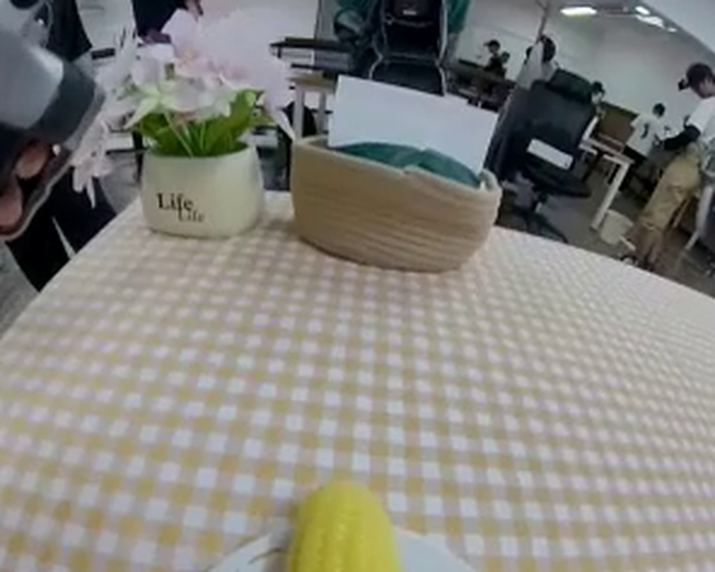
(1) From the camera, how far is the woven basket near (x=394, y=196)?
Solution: approx. 12.6 inches
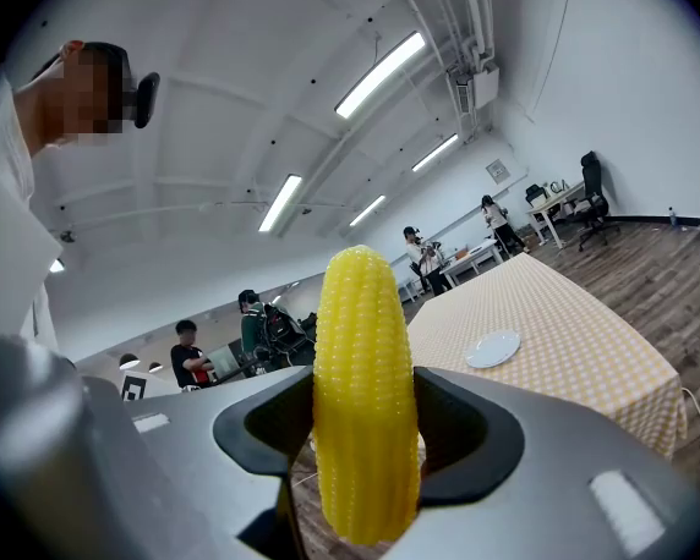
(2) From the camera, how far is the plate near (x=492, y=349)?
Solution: approx. 15.3 inches
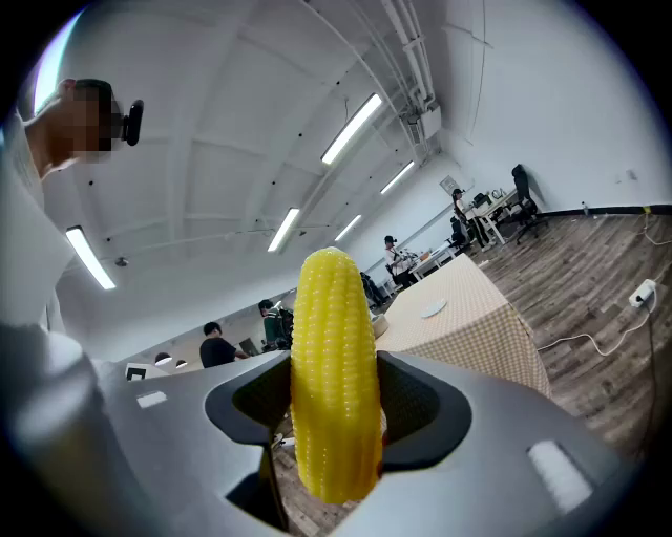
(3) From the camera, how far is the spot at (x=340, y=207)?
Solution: approx. 186.5 inches
